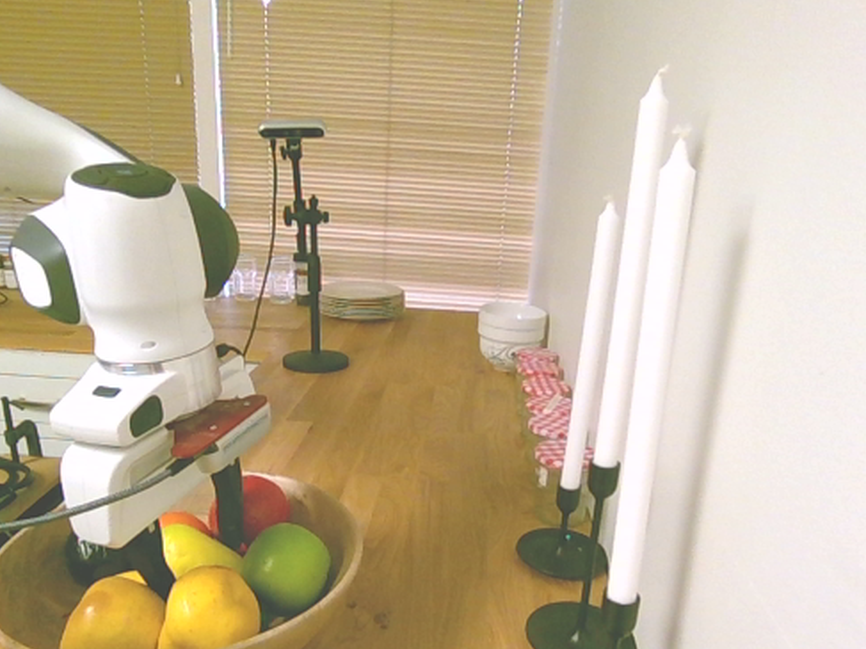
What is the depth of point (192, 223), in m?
0.503
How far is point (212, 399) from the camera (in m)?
0.542
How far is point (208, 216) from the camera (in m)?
0.598
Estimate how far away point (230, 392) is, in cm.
60.3
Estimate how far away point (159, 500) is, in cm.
53.6
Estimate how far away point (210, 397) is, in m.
0.540
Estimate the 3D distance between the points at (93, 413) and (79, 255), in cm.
10.9
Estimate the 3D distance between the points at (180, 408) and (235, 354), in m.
0.122
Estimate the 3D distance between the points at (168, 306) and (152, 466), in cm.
12.3
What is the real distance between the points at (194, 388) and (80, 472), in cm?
9.6
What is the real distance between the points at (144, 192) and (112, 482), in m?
0.199
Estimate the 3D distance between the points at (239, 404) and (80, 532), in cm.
17.2
